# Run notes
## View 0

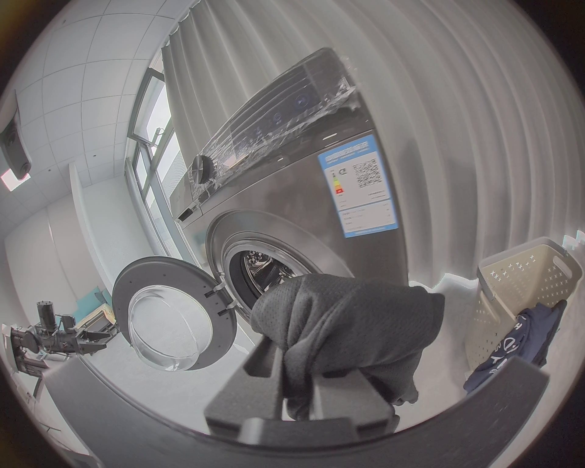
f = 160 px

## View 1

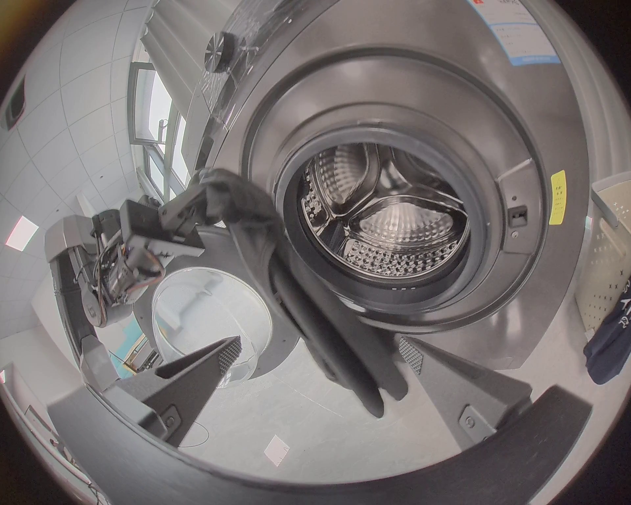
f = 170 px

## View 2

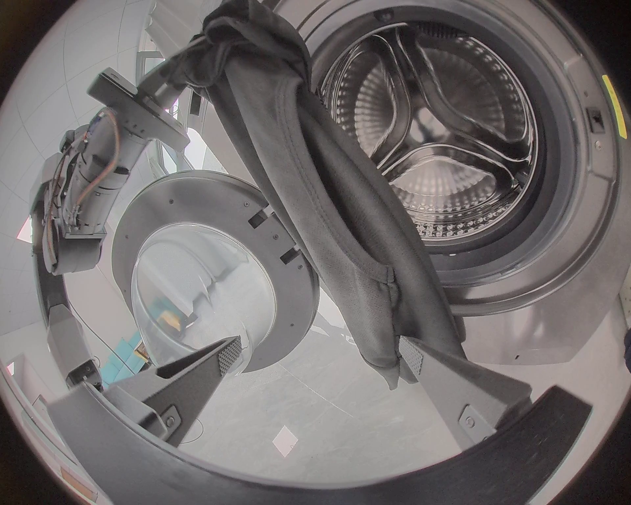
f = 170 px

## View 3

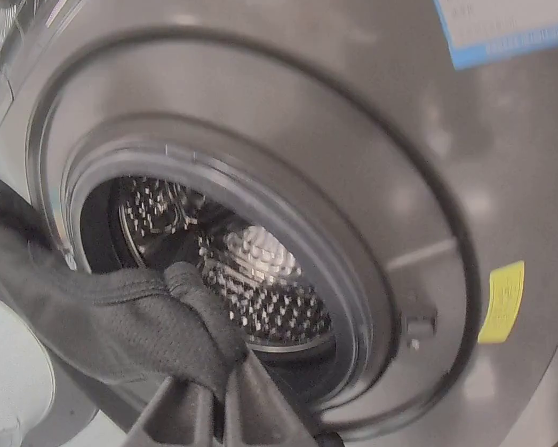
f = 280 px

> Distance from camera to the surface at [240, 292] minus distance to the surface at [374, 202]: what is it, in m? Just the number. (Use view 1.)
-0.153
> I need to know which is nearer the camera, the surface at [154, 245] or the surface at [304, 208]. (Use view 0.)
surface at [304, 208]
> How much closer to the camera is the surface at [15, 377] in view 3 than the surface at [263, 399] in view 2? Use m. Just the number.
0.276
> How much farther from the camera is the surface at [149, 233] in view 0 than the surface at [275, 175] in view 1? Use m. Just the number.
2.455
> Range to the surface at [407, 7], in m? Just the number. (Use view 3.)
0.085
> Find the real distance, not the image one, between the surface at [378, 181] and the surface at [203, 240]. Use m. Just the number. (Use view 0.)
0.443
